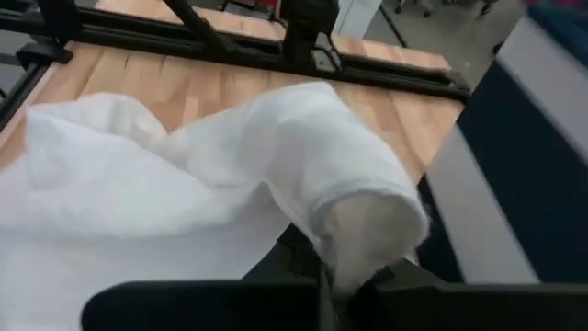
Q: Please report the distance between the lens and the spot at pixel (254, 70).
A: Approx. 52.1 centimeters.
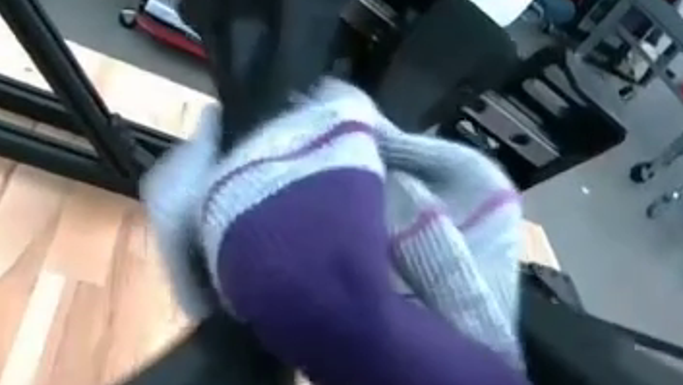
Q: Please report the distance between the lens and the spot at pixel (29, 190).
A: Approx. 48.0 centimeters.
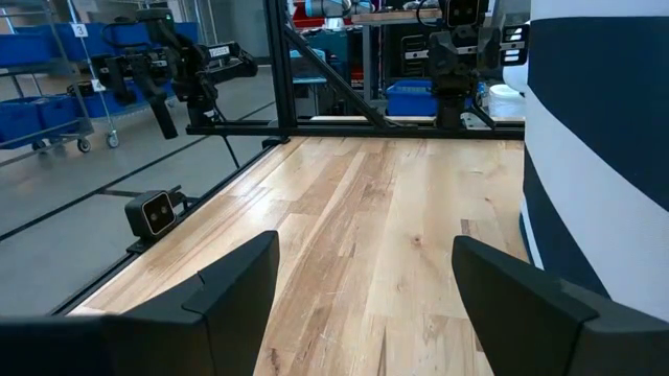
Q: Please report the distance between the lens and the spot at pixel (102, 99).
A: Approx. 336.1 centimeters.
